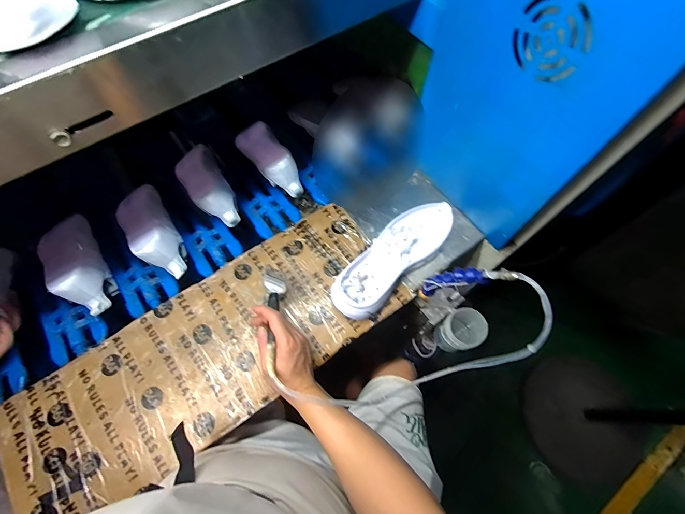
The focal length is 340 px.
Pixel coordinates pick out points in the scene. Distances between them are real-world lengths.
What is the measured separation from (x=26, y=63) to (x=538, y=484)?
5.913 feet

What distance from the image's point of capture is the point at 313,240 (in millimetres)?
661

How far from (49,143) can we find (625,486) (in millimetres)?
1800

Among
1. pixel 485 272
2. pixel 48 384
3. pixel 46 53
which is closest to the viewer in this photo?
pixel 46 53

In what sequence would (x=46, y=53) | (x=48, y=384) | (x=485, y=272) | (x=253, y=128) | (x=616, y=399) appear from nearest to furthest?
(x=46, y=53), (x=485, y=272), (x=48, y=384), (x=253, y=128), (x=616, y=399)

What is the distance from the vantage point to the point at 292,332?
0.510 m

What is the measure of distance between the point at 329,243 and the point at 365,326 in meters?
0.176

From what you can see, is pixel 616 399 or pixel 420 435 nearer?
pixel 420 435

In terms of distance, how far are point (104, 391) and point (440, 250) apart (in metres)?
0.629

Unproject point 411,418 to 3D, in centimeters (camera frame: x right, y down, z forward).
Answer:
(13.5, 31.3, 65.2)

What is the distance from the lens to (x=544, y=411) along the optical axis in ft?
4.577

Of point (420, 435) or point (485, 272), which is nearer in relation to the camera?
point (485, 272)

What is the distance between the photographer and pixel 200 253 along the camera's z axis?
679 millimetres

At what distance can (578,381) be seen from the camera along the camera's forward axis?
4.345 feet

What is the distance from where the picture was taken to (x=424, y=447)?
2.022 ft

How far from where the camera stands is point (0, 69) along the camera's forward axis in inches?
11.81

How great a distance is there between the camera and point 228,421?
0.527m

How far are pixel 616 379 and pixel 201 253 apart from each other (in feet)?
4.789

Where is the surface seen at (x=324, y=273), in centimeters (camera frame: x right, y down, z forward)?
(-3.4, 3.1, 62.9)

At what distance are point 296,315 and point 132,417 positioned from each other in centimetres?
29.7

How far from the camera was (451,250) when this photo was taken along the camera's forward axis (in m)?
0.653

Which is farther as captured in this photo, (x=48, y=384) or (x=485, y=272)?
(x=48, y=384)

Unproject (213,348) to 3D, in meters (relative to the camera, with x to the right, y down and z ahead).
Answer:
(-0.219, 0.155, 0.569)
